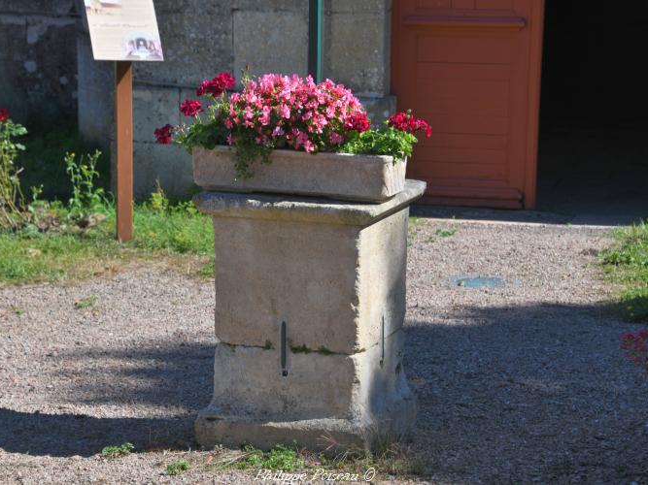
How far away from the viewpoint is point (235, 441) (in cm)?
850

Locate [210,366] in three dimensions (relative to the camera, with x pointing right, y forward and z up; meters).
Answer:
(-0.56, 10.88, -0.61)

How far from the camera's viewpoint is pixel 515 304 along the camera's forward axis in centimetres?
1291

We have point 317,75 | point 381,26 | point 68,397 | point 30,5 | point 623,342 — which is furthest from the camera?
point 30,5

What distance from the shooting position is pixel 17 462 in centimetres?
842

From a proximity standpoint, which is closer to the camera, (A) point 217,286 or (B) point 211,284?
(A) point 217,286

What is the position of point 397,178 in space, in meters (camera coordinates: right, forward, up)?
(0.27, 8.12, 0.24)

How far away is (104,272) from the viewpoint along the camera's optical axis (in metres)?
14.1

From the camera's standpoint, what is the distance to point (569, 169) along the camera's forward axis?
21.9 m

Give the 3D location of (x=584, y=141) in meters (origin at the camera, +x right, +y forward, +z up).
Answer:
(3.06, 25.81, 1.19)

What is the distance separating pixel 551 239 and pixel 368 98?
1965 millimetres

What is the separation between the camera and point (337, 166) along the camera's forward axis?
7953 mm

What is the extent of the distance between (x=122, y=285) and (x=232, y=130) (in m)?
5.54

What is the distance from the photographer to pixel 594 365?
10.7m

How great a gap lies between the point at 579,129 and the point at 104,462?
20024mm

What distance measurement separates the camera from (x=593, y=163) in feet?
74.2

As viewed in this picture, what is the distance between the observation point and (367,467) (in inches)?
321

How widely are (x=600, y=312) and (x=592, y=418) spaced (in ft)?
10.6

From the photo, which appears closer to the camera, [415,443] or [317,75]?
[415,443]

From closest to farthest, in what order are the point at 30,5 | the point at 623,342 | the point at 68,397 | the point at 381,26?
1. the point at 623,342
2. the point at 68,397
3. the point at 381,26
4. the point at 30,5

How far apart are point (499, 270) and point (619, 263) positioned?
2.56 ft

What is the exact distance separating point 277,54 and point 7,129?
94.9 inches

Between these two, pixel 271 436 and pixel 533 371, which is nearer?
pixel 271 436
